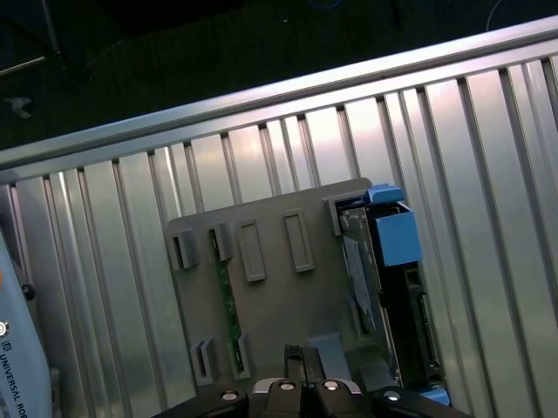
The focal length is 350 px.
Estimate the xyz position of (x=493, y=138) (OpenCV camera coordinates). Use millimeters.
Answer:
(206, -71, 327)

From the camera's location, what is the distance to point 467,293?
1.078ft

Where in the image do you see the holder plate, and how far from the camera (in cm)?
[271, 301], 33.3 cm

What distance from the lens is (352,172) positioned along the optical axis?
0.337 m

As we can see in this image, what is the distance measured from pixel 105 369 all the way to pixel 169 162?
0.224 meters

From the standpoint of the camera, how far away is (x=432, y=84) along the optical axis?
0.332 m

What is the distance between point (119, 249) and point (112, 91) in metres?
1.031

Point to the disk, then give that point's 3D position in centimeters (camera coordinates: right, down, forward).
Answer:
(384, 292), at (5.6, 4.3, 18.5)

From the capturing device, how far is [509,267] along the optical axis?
326 mm

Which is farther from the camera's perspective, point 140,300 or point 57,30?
point 57,30

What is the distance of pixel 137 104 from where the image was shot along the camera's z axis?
1.170 metres

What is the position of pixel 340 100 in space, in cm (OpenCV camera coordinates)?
(6.0, -11.1, 33.8)

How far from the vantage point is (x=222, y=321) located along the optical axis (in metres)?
0.338

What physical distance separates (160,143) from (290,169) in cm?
13.6

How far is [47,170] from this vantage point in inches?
14.17

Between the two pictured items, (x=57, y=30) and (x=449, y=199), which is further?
(x=57, y=30)

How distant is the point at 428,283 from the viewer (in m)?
0.331
